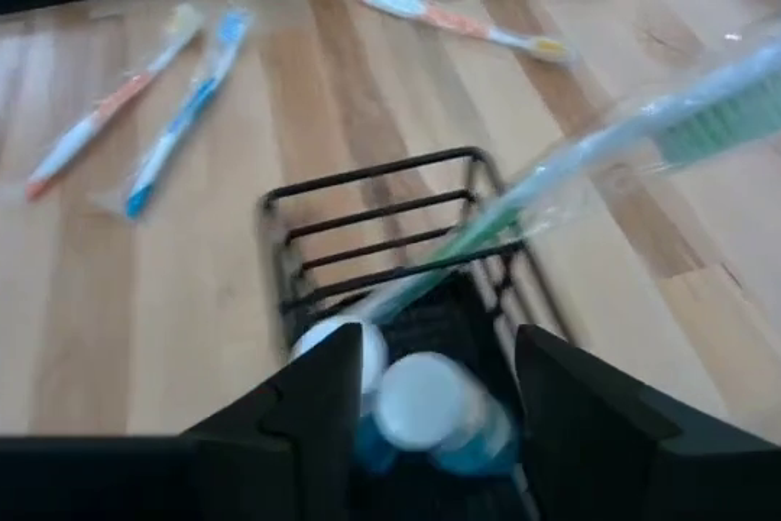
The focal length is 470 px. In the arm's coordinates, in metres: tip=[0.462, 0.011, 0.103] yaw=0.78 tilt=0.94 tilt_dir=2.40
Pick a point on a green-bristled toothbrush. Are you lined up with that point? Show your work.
Green-bristled toothbrush: pixel (609, 141)
Spot straight below the gripper: (439, 360)
Gap right in the image ≈ 0.038 m
Gap up in the image ≈ 0.034 m
Image right, in the arm's axes = (cos(yaw), sin(yaw)) = (cos(0.78), sin(0.78)) = (0.711, 0.703)
Image up, in the arm's axes = (-sin(yaw), cos(yaw)) = (-0.703, 0.711)
Move = gap right * image right + gap up * image up = 0.038 * (0.711, 0.703) + 0.034 * (-0.703, 0.711) = (0.003, 0.051) m
Target = tip + move = (0.462, 0.011) + (0.003, 0.051) = (0.465, 0.062) m
Length of the move = sqrt(0.003^2 + 0.051^2) = 0.051 m
Lined up (within 0.02 m)? 0.051 >= 0.02, so no
